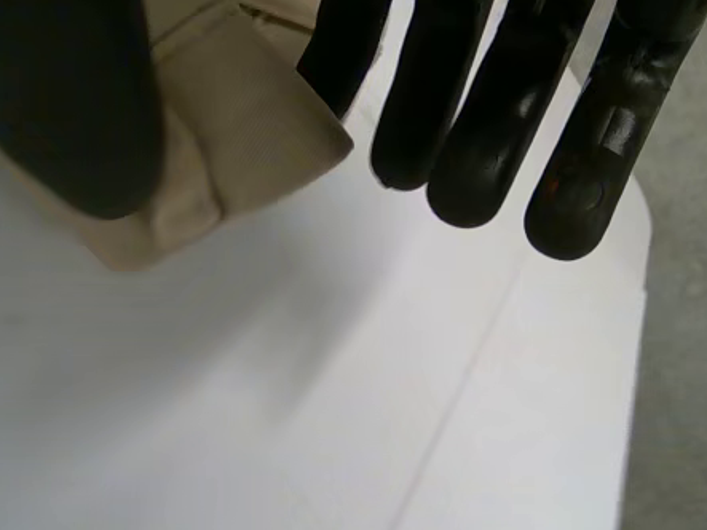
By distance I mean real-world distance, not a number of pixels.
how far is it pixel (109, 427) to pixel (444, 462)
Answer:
approximately 131 mm
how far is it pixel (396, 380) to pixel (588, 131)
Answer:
approximately 141 mm
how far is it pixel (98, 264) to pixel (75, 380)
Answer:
approximately 31 mm
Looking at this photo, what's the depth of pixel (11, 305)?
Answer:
approximately 151 mm
